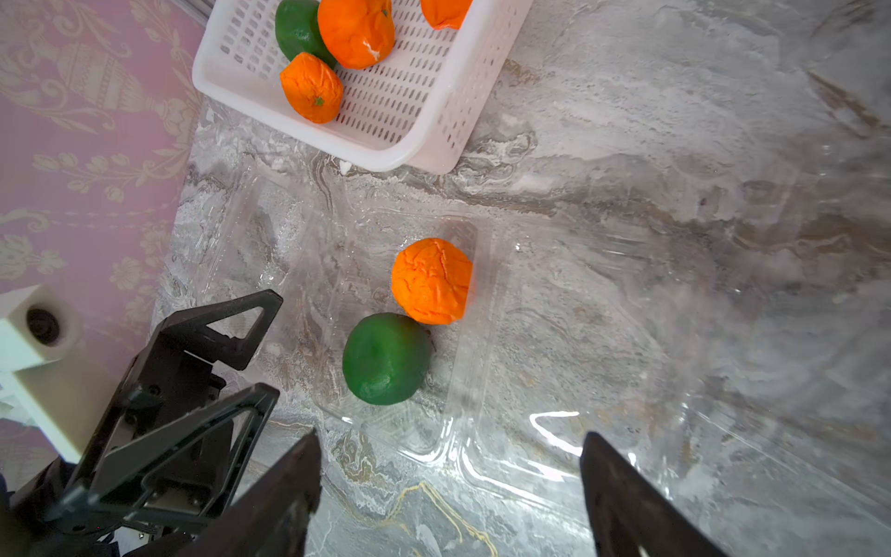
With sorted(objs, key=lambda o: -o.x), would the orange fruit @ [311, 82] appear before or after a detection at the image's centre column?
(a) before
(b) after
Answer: b
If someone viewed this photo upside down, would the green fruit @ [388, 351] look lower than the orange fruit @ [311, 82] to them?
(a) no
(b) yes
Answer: a
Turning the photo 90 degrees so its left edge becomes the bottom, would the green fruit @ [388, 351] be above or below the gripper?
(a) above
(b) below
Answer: b
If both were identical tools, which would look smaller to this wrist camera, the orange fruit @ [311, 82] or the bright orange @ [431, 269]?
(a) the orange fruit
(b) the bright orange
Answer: a
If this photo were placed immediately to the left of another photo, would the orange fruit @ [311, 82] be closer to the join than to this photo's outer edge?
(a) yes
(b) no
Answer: b
